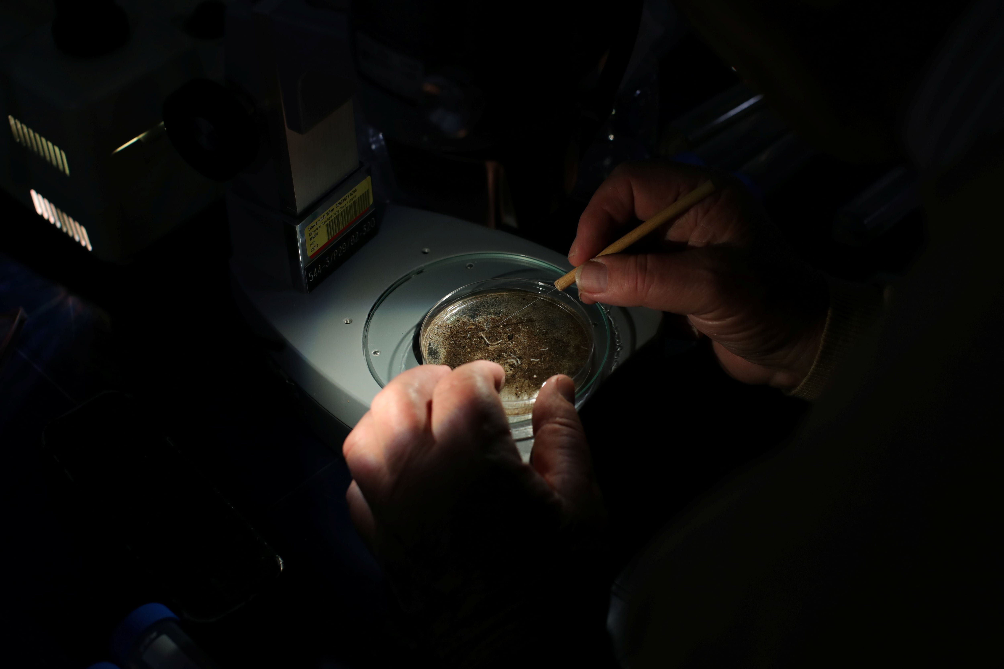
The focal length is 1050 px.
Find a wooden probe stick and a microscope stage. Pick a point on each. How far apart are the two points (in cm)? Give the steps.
Wooden probe stick: at (647, 228), depth ~ 41.3 cm
Microscope stage: at (397, 302), depth ~ 43.8 cm
Offset across the image ~ 10.5 cm
Depth offset = 43.8 - 41.3 = 2.5 cm
Straight-line distance = sqrt(offset across the image**2 + depth offset**2) = sqrt(10.5**2 + 2.5**2) = 10.8 cm
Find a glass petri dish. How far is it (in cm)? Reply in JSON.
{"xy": [446, 280], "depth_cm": 44.7}
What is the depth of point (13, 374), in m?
0.461
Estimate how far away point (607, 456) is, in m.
0.431
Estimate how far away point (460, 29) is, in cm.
31.3
